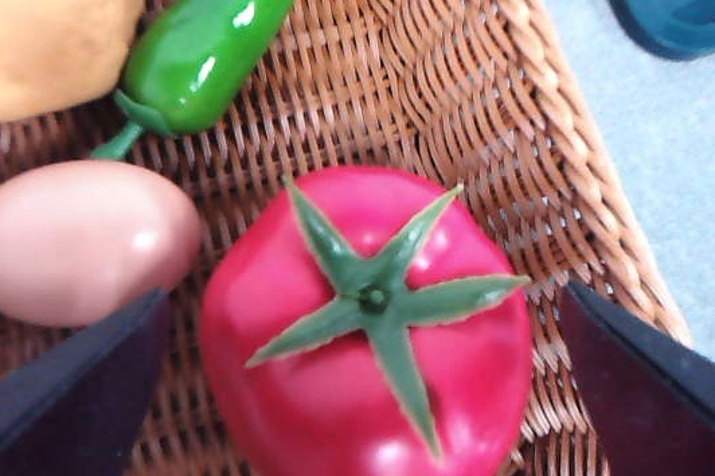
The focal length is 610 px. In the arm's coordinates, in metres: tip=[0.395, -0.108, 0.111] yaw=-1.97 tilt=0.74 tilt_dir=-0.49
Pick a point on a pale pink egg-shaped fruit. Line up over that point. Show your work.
Pale pink egg-shaped fruit: at (71, 238)
Going straight down, the gripper lands at: (371, 304)
Offset right in the picture ≈ -0.073 m
Offset up in the picture ≈ 0.020 m
Picture right, in the arm's axes = (cos(yaw), sin(yaw)) = (cos(-1.97), sin(-1.97)) = (-0.389, -0.921)
Picture up, in the arm's axes = (-sin(yaw), cos(yaw)) = (0.921, -0.389)
Move = offset right × picture right + offset up × picture up = -0.073 × (-0.389, -0.921) + 0.020 × (0.921, -0.389) = (0.047, 0.059) m
New position = tip + move = (0.395, -0.108) + (0.047, 0.059) = (0.442, -0.049) m
Distance to move = √(0.047² + 0.059²) = 0.075 m
Lined up before moving (within 0.02 m)? 0.075 ≥ 0.02, so no
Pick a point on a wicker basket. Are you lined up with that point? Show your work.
Wicker basket: at (415, 59)
Going straight down, the gripper lands at: (371, 304)
Offset right in the picture ≈ 0.020 m
Offset up in the picture ≈ 0.090 m
Picture right, in the arm's axes = (cos(yaw), sin(yaw)) = (cos(-1.97), sin(-1.97)) = (-0.389, -0.921)
Picture up, in the arm's axes = (-sin(yaw), cos(yaw)) = (0.921, -0.389)
Move = offset right × picture right + offset up × picture up = 0.020 × (-0.389, -0.921) + 0.090 × (0.921, -0.389) = (0.075, -0.053) m
New position = tip + move = (0.395, -0.108) + (0.075, -0.053) = (0.470, -0.161) m
Distance to move = √(0.075² + (-0.053)²) = 0.092 m
Lined up (within 0.02 m)? 0.092 ≥ 0.02, so no
